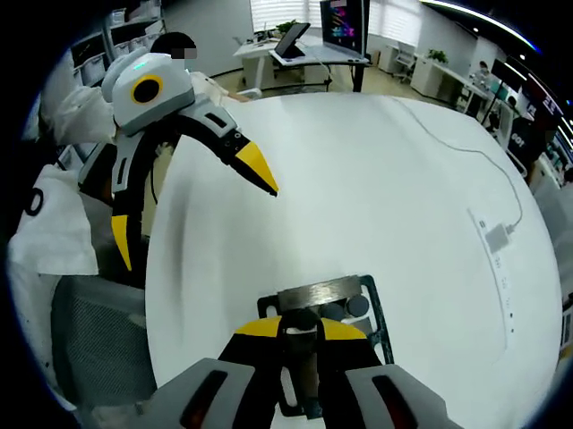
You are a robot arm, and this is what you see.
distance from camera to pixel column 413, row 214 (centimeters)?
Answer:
25.0 centimeters
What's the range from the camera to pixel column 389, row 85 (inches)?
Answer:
85.5 inches
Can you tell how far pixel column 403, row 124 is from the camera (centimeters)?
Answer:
36.6 centimeters
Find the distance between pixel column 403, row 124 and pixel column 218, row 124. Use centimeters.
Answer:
43.8 centimeters
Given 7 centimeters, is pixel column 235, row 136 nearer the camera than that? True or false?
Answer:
False
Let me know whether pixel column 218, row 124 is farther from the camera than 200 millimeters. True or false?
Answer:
False
